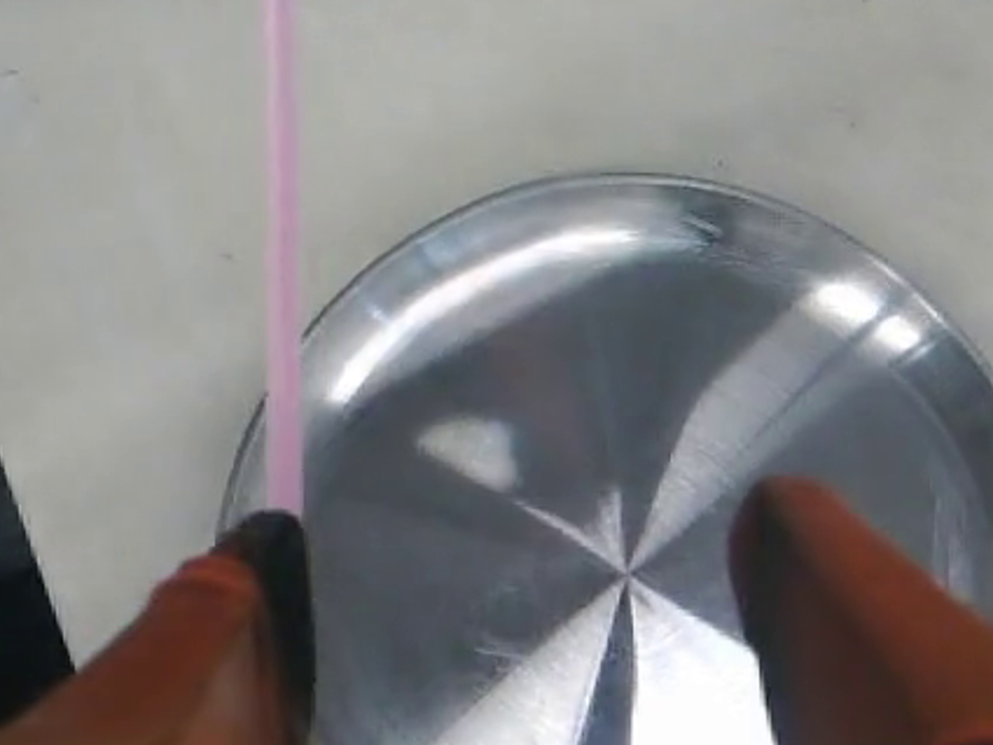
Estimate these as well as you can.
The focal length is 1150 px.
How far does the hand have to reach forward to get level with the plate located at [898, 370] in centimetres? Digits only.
23.7

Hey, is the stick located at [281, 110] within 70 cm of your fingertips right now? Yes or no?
Yes.

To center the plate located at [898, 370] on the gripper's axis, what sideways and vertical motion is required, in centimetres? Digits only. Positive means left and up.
-12.3, -8.6

